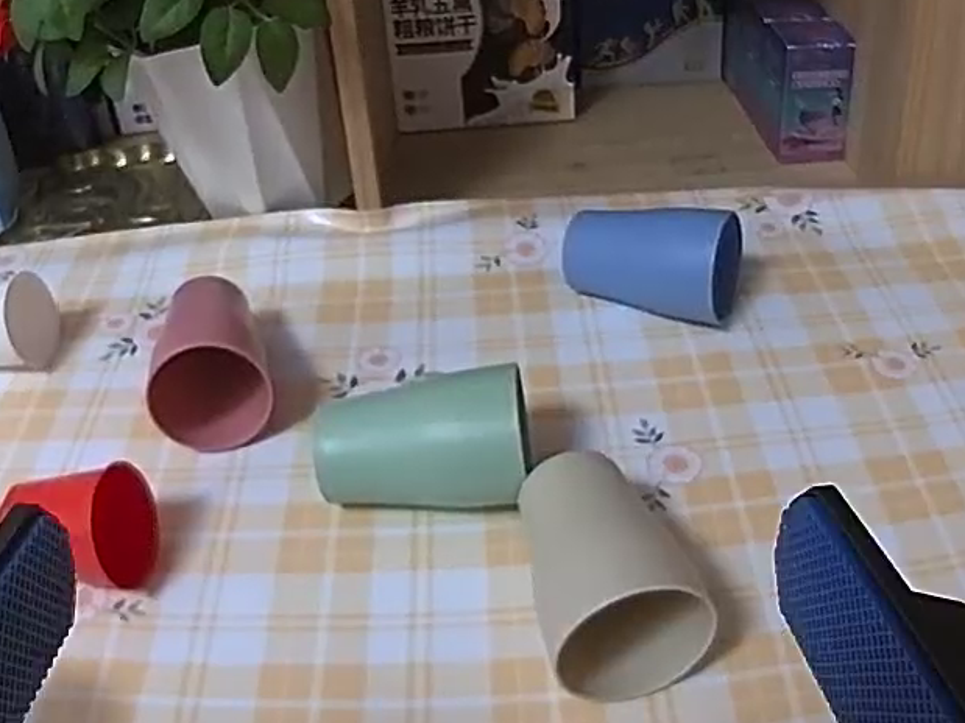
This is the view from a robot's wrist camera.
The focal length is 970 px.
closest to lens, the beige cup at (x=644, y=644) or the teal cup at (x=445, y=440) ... the beige cup
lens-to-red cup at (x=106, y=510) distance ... 450 millimeters
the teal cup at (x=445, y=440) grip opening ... 64 millimeters
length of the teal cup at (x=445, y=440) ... 107 millimeters
